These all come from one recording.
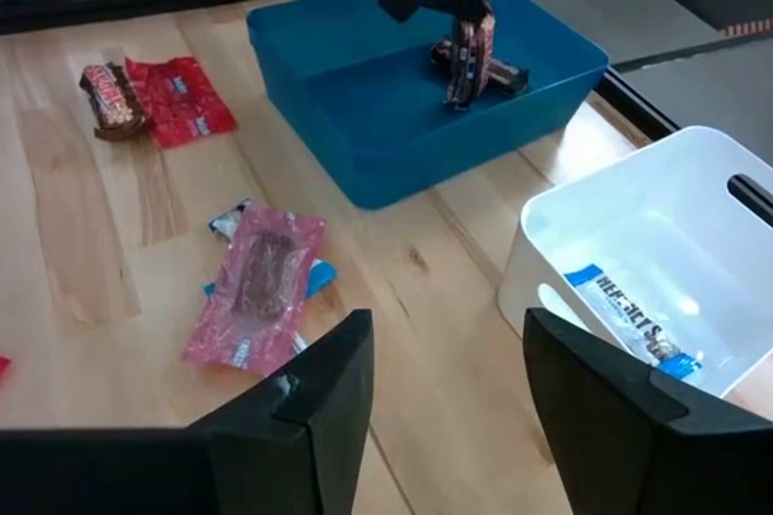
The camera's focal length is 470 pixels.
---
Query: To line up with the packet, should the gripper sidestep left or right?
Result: Right.
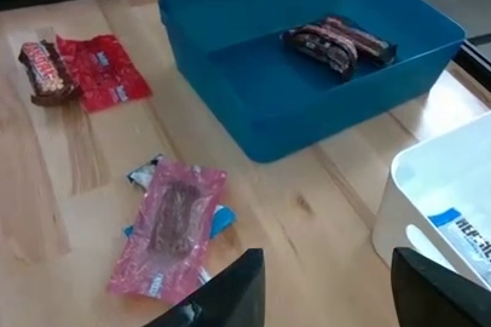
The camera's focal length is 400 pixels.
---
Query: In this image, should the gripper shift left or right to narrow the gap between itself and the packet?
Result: Left.
